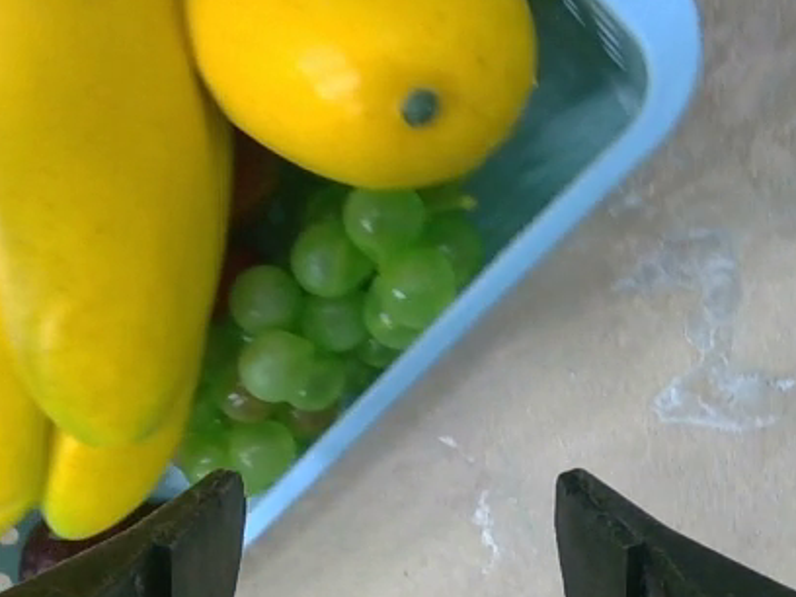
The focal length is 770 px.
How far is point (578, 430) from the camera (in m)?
0.230
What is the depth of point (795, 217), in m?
0.194
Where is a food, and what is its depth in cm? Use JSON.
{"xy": [367, 53], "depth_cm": 14.5}
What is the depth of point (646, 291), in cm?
21.2
